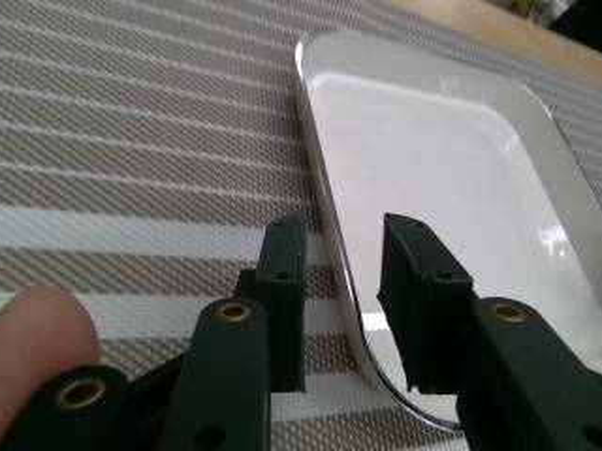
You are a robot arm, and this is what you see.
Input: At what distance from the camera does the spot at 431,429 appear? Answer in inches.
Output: 4.6 in
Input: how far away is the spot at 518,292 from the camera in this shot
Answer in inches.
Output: 6.5 in
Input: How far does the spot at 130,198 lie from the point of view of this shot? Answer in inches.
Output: 4.6 in
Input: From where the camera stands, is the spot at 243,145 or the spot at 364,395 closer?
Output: The spot at 364,395
